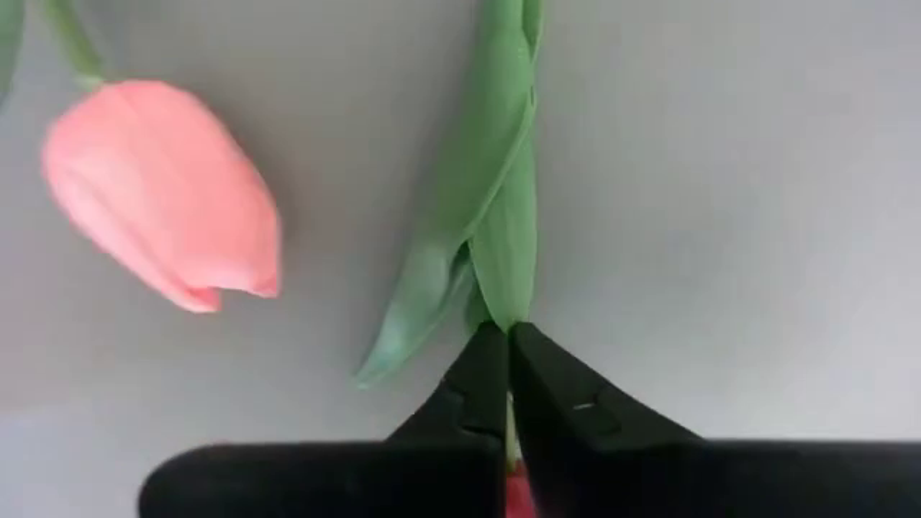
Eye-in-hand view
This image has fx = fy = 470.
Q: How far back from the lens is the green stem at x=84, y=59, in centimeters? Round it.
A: About 10 centimeters.
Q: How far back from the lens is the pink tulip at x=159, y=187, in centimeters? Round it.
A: About 8 centimeters.
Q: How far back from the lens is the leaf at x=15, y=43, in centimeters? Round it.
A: About 10 centimeters.
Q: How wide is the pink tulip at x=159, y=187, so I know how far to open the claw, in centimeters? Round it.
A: I'd put it at 3 centimeters.
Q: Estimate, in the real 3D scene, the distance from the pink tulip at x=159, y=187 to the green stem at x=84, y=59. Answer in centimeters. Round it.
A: 4 centimeters
